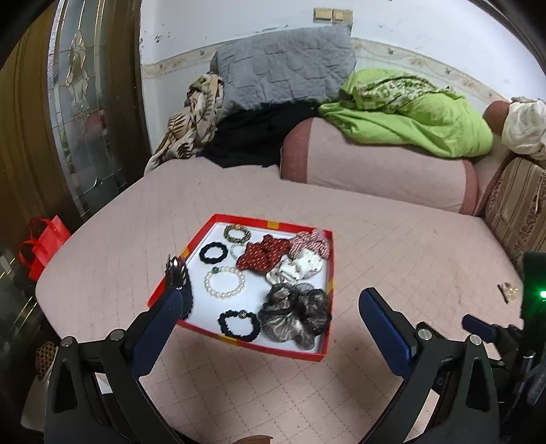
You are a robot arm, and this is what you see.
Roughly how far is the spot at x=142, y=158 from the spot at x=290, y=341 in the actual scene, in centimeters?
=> 123.6 cm
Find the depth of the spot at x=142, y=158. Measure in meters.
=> 1.020 m
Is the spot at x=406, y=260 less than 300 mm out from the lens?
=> No
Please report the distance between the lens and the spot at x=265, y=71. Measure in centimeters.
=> 64.0 cm
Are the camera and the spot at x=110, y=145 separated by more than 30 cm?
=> Yes
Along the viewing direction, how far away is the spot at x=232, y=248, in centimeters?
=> 40.2 cm
